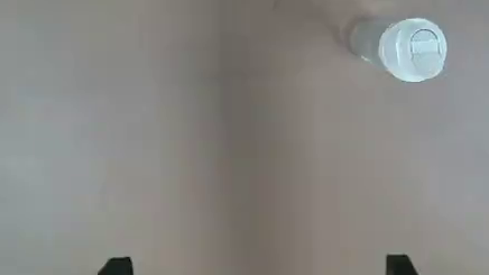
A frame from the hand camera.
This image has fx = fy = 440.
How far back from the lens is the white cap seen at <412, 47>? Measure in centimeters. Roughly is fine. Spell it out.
thirty-eight centimetres

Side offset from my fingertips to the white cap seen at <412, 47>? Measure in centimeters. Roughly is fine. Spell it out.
twelve centimetres right

